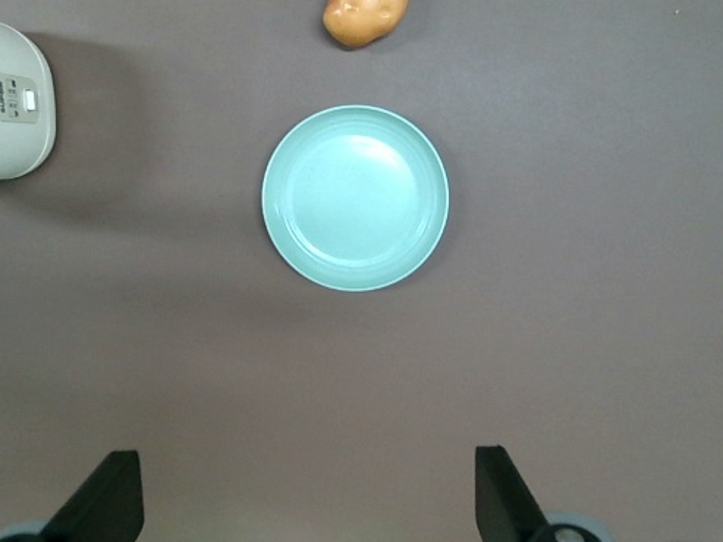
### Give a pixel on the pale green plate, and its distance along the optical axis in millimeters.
x=355, y=198, 611 mm

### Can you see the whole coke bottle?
No.

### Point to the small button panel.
x=18, y=98

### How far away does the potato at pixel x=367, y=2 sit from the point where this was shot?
Approx. 524 mm.

